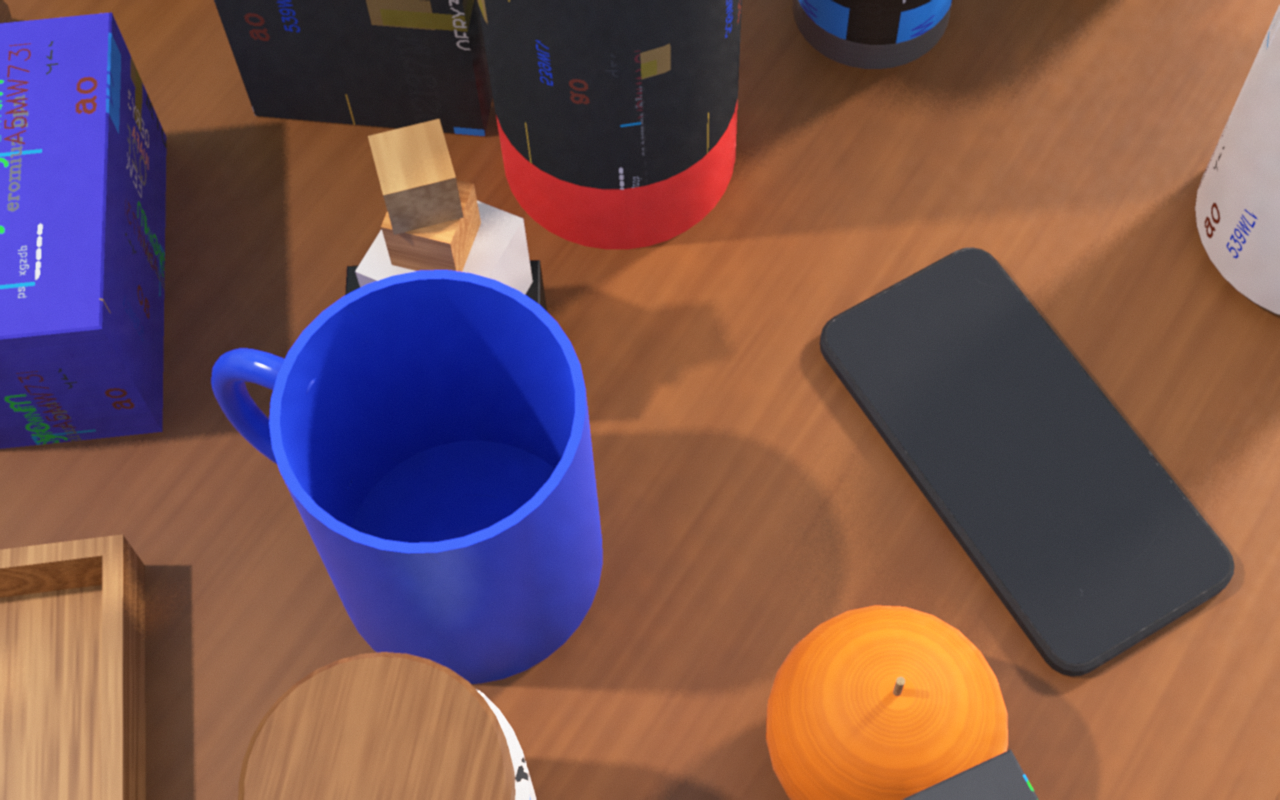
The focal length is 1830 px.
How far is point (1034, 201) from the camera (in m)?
0.676
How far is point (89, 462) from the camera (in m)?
0.637
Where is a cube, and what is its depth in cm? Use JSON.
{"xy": [416, 176], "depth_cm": 54.1}
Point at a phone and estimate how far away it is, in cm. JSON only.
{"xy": [1026, 461], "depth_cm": 61.9}
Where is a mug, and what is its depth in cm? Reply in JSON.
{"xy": [436, 459], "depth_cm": 63.0}
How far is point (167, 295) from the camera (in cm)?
66.7
